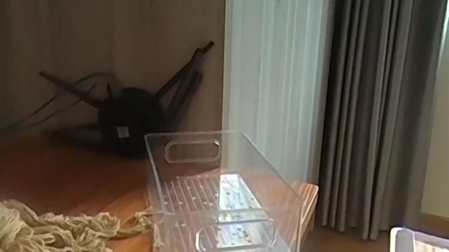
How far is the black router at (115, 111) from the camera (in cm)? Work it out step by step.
Edges: (39, 74), (214, 42)
Physical span ~ 29.8 cm
Apparent span = sqrt((214 - 39)**2 + (74 - 42)**2) = 178 px
Focal length ~ 480 px
Depth = focal length * physical span / apparent span = 480 * 29.8 / 178 = 80.4 cm
